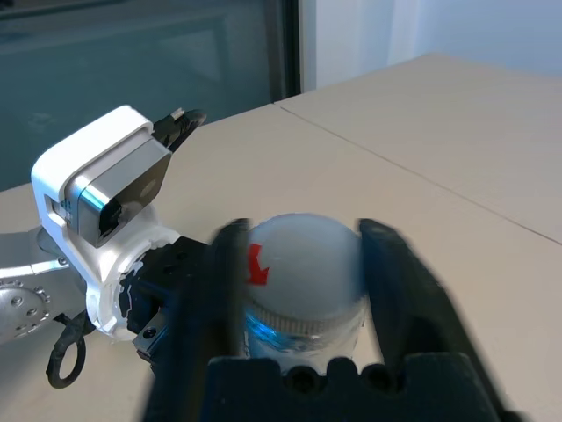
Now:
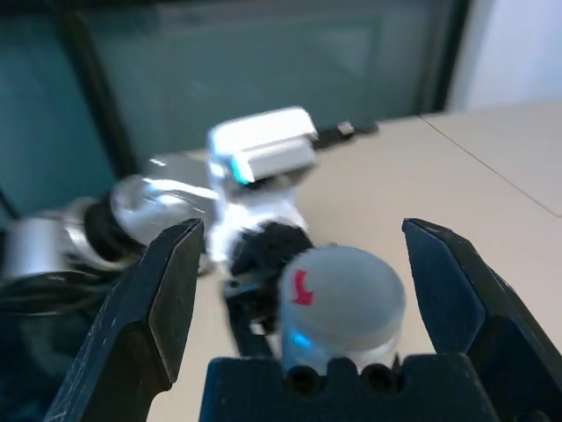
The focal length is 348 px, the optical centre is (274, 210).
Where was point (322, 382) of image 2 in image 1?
on the gripper
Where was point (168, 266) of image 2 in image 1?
on the gripper
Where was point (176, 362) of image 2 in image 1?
on the gripper
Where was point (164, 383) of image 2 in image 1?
on the gripper
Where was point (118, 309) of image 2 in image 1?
on the gripper
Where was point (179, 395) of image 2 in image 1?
out of view
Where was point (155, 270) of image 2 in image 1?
on the gripper
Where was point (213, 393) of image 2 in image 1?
on the gripper
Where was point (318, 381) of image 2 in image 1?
on the gripper
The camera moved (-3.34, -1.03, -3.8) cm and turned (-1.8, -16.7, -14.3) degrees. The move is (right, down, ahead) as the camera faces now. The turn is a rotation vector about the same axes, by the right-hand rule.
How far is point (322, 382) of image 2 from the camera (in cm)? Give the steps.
In image 1: it moves with the camera, so can't triangulate
Estimated depth ≈ 6.0 cm
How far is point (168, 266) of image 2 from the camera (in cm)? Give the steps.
In image 1: it moves with the camera, so can't triangulate
Estimated depth ≈ 8.9 cm
